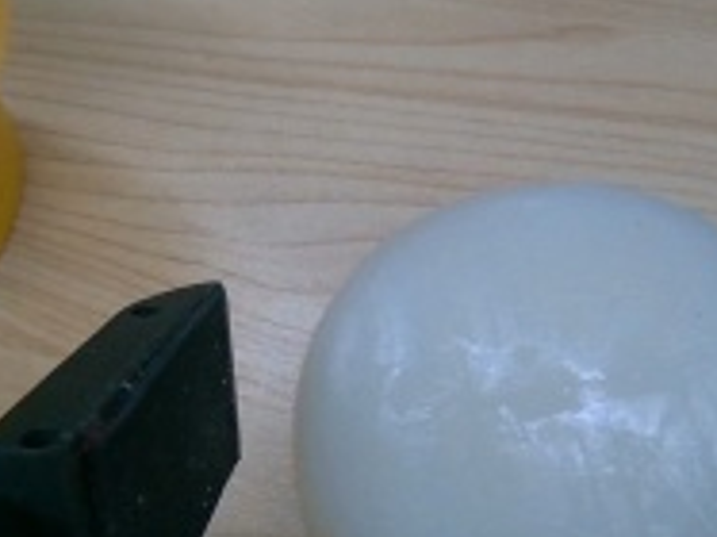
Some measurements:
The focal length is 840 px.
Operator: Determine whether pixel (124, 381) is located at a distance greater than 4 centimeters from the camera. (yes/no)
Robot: Yes.
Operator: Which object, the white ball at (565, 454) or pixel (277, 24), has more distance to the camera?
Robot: Pixel (277, 24).
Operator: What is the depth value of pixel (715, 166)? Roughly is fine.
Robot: 15 centimeters.
